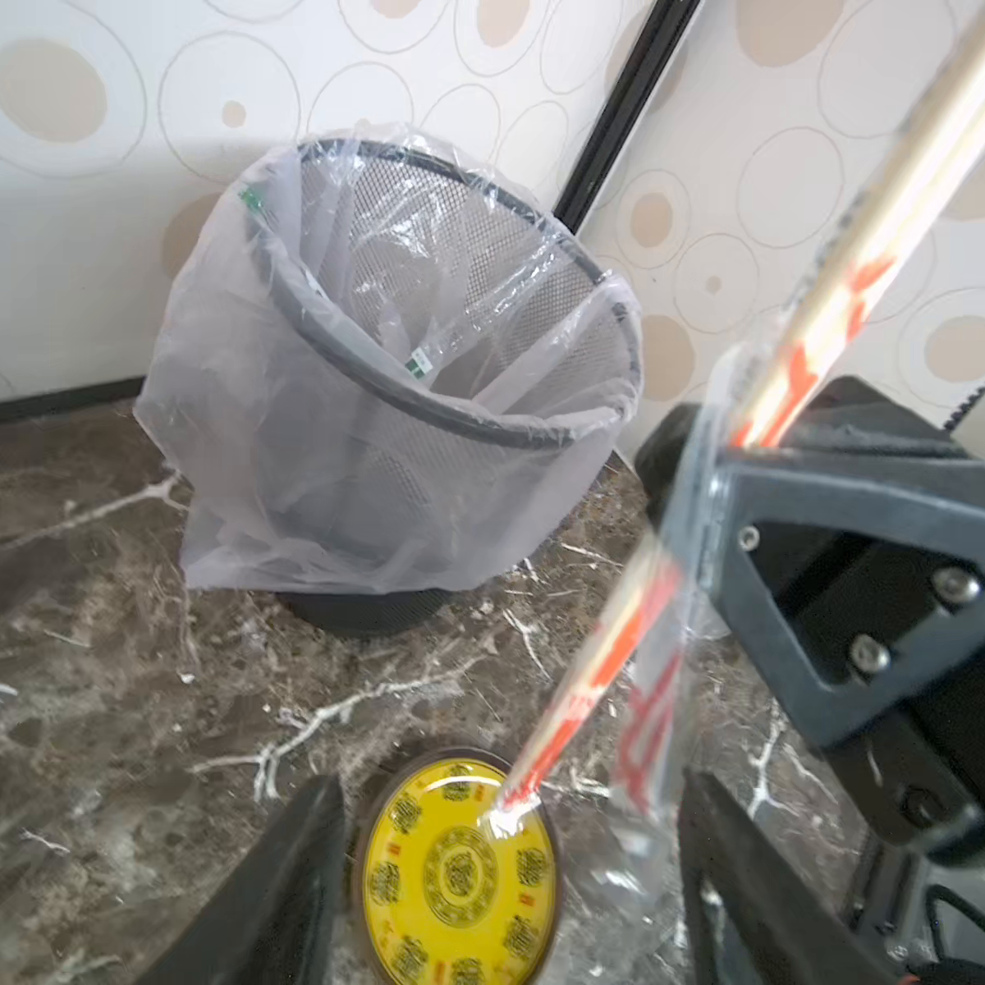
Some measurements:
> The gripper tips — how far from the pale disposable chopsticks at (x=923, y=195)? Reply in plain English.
4.2 inches away.
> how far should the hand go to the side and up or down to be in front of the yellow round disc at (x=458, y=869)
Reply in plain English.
You'd go 1.4 inches to the left and 12.1 inches down.
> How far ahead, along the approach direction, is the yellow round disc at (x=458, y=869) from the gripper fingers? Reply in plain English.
Something like 6.7 inches.
